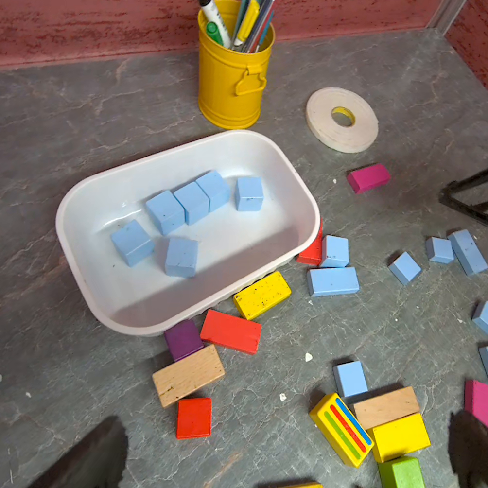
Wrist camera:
For alignment with the white tray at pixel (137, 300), the direction of travel is left.
Measured along the approach axis, the fingertips are short of the wooden block at pixel (192, 373) by 6 in.
With the gripper as reference, the red block at pixel (231, 332) sits to the left.
The distance between the lens and the red block at pixel (231, 332) is 13 in.
The TCP must translate sideways to align with the wooden block at pixel (192, 373), by 3 in left.
In the gripper's forward direction, the gap from the tips to the white tray measures 9 in.
